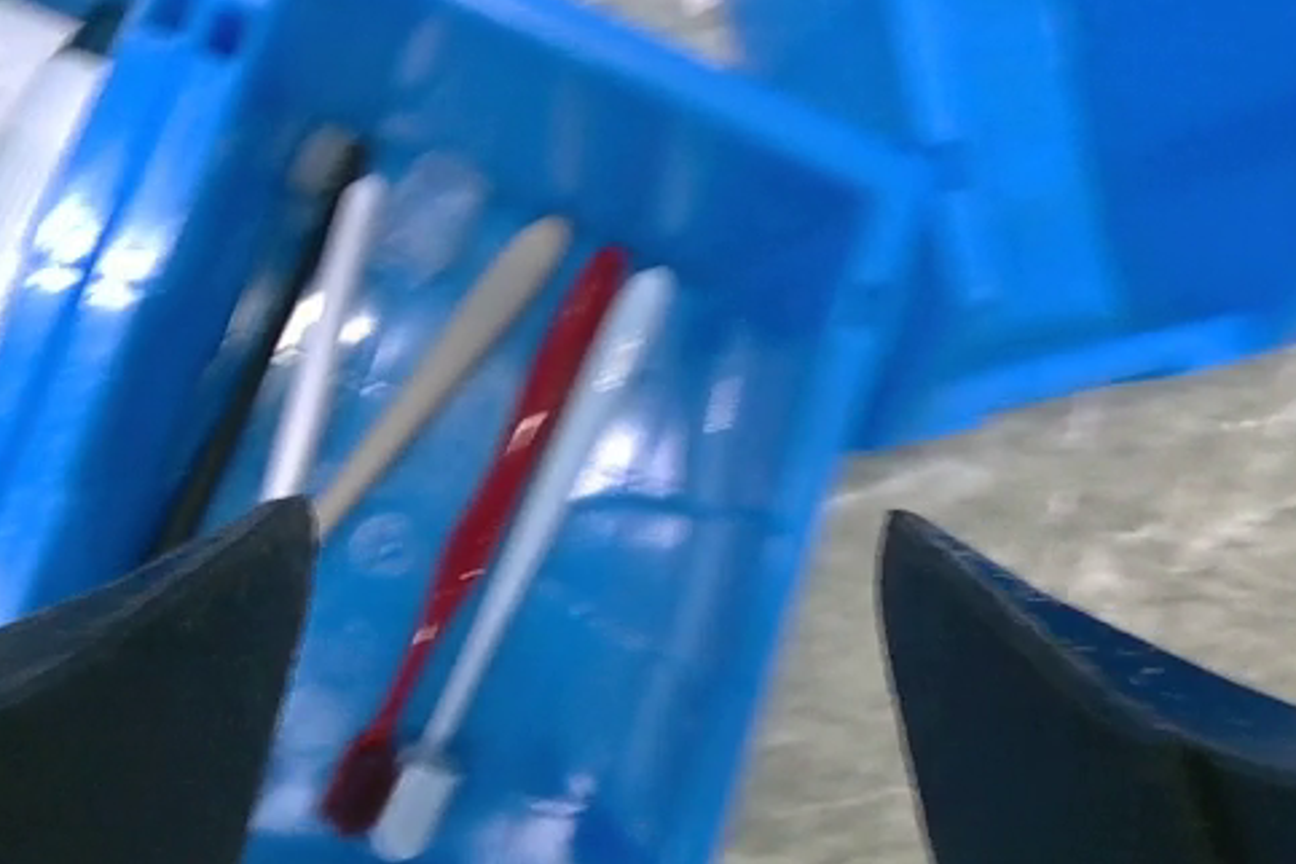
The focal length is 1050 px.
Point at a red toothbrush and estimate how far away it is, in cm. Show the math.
Pixel: (366, 771)
Endpoints: (339, 831), (619, 251)
Apparent span = √((619 − 339)² + (831 − 251)²) = 644 px
Physical span ≈ 18.2 cm
Distance from the camera = focal length × physical span / apparent span = 1050 × 18.2 / 644 = 29.7 cm
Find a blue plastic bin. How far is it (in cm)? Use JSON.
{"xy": [1165, 1], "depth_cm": 33.4}
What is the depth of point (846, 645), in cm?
35.0
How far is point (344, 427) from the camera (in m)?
0.301
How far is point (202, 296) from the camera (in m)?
0.260
